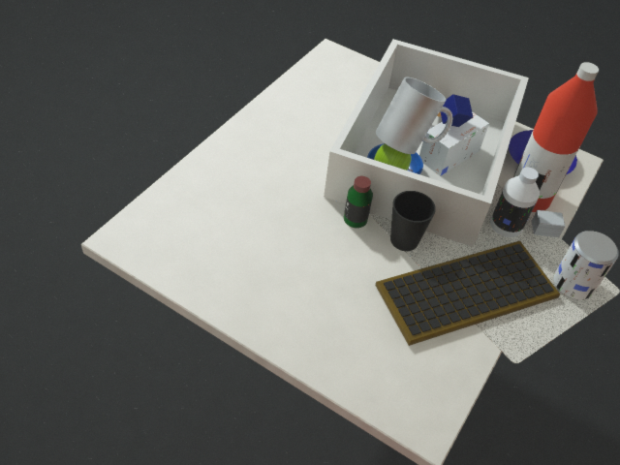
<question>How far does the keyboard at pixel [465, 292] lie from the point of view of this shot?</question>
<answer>1.17 metres</answer>
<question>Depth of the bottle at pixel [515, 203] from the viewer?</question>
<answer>1.22 metres</answer>
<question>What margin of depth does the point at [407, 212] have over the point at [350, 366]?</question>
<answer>0.17 metres</answer>
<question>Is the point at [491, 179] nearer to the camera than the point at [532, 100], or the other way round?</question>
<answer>The point at [491, 179]</answer>
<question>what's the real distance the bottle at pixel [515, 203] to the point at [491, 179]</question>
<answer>0.06 metres</answer>
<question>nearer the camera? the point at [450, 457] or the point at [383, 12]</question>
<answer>The point at [450, 457]</answer>
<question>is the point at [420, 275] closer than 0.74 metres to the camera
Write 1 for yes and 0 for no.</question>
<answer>0</answer>
